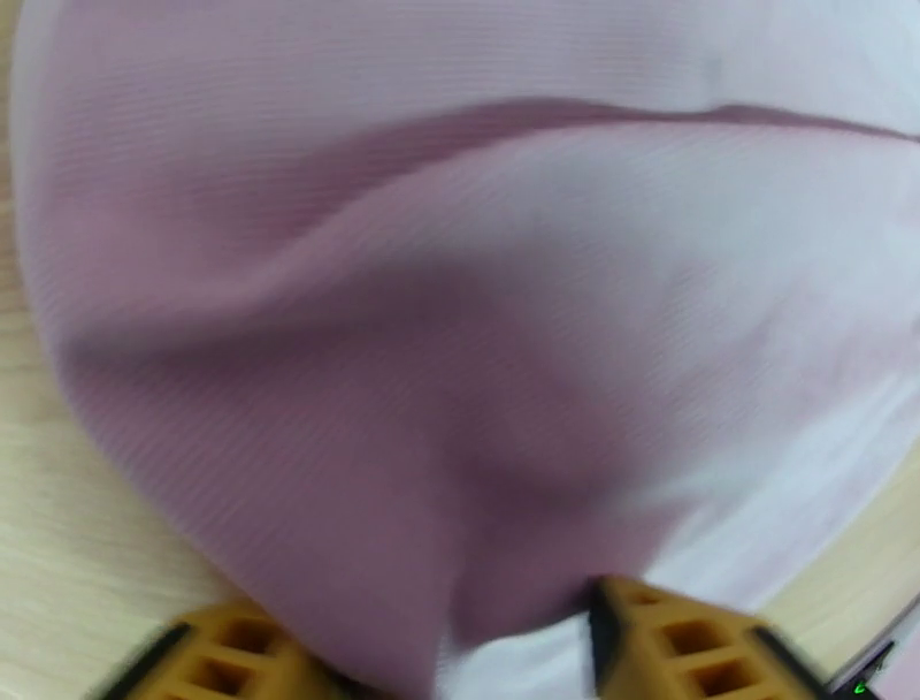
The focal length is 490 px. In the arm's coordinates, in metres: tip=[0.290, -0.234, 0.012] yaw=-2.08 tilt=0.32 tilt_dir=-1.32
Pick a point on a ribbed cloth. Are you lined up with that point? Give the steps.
Ribbed cloth: pixel (458, 310)
Where the gripper would land: (475, 584)
Error right in the picture: about -0.003 m
Error up in the picture: about 0.057 m
Picture right, in the arm's axes = (cos(yaw), sin(yaw)) = (cos(-2.08), sin(-2.08)) = (-0.487, -0.873)
Picture up, in the arm's axes = (-sin(yaw), cos(yaw)) = (0.873, -0.487)
Move = error right * picture right + error up * picture up = -0.003 * (-0.487, -0.873) + 0.057 * (0.873, -0.487) = (0.051, -0.025) m
New position = tip + move = (0.290, -0.234) + (0.051, -0.025) = (0.341, -0.259) m
Distance to move = sqrt(0.051^2 + (-0.025)^2) = 0.057 m
Lined up (within 0.02 m)? 0.057 >= 0.02, so no
